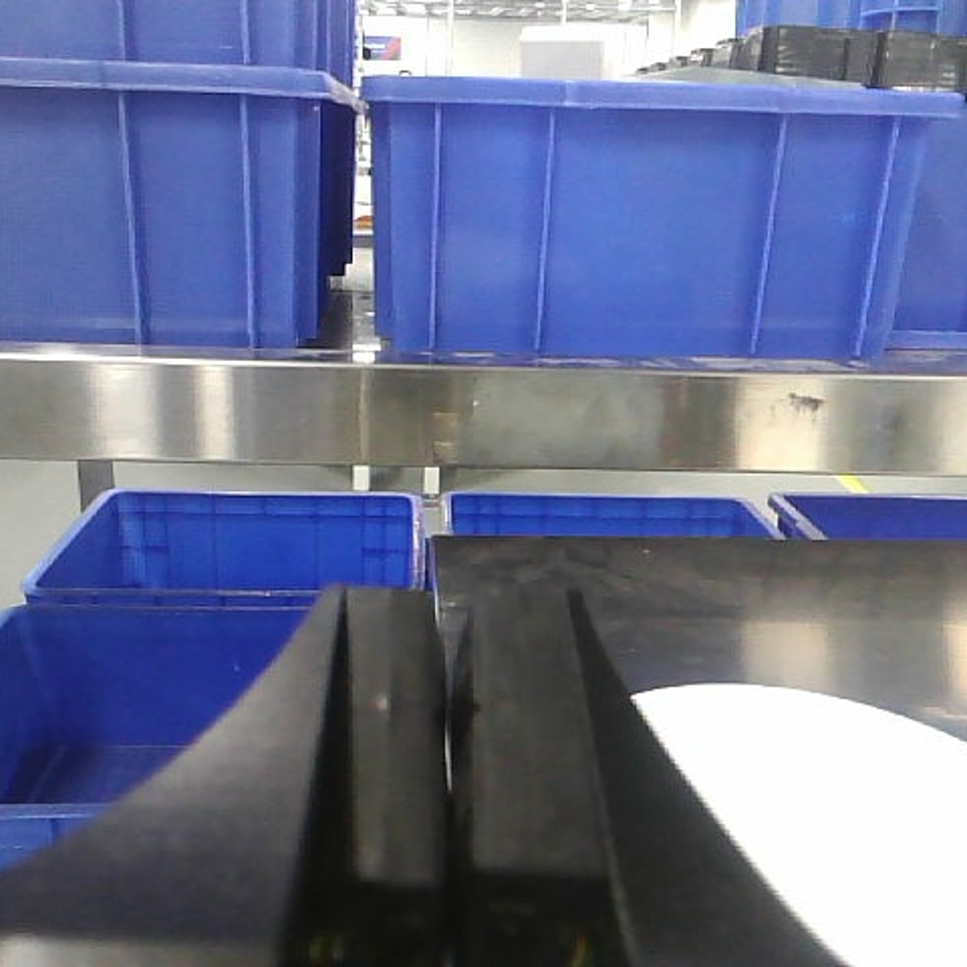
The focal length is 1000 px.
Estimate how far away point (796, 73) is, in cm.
65.3
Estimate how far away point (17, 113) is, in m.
0.546
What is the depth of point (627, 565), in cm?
54.6
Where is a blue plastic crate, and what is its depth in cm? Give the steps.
Position in the image: (559, 216)
Edge pixels: (375, 215), (907, 223)
Span in pixels = sqrt((907 - 375)^2 + (223 - 215)^2) = 532 px
Real span: about 32.6 cm
Depth = focal length * real span / span in pixels = 1000 * 32.6 / 532 = 61.3 cm
